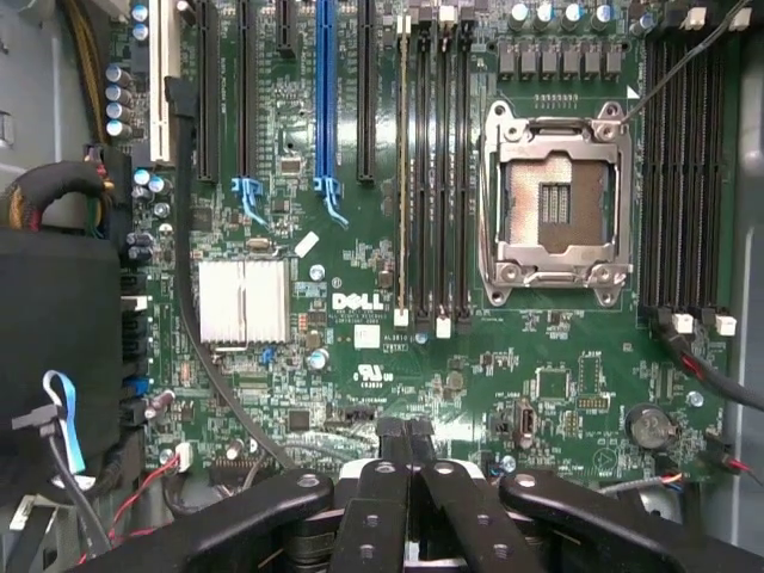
Using the motherboard at 444,235 as the anchor, say whether the heatsink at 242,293 is right or left of it in the image.
Left

Horizontally speaking, does the processor socket need to move left or right to be in the middle of the image?
Left

Does the heatsink measure less than 2.4 cm in width?
No

The heatsink is the goal: which vertical direction on screen gets the processor socket there?
Down

